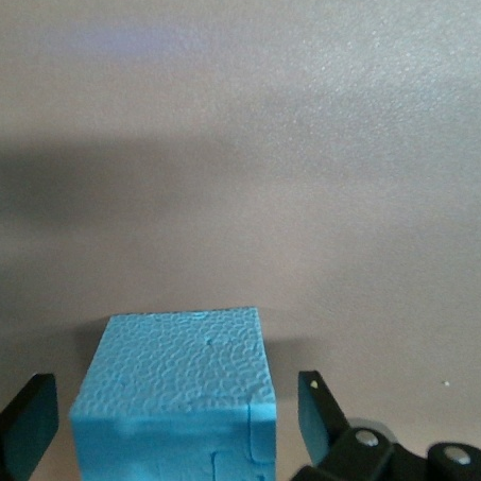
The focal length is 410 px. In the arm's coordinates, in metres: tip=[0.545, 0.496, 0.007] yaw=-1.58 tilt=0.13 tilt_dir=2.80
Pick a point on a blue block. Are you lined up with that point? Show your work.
Blue block: pixel (174, 391)
Going straight down, the gripper lands at: (181, 365)
Error right in the image ≈ 0.004 m
Error up in the image ≈ 0.023 m (as if seen from straight overhead; perspective puts the point's pixel below the landing spot)
Image right, in the arm's axes = (cos(yaw), sin(yaw)) = (cos(-1.58), sin(-1.58)) = (-0.009, -1.000)
Image up, in the arm's axes = (-sin(yaw), cos(yaw)) = (1.000, -0.009)
Move = error right × image right + error up × image up = 0.004 × (-0.009, -1.000) + 0.023 × (1.000, -0.009) = (0.023, -0.004) m
Target = tip + move = (0.545, 0.496) + (0.023, -0.004) = (0.568, 0.492) m
Length of the move = √(0.023² + (-0.004)²) = 0.023 m
Lined up (within 0.02 m)? 0.023 ≥ 0.02, so no
